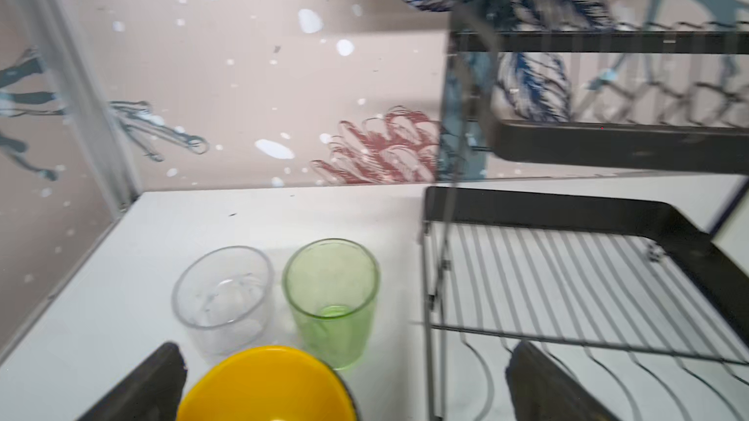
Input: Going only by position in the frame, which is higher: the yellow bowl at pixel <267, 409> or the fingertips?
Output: The fingertips.
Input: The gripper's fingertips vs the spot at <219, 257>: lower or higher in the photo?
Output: Lower.
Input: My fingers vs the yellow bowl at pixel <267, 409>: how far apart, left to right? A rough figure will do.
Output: Left: 5 cm.
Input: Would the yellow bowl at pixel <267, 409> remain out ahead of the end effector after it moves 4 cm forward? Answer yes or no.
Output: Yes.
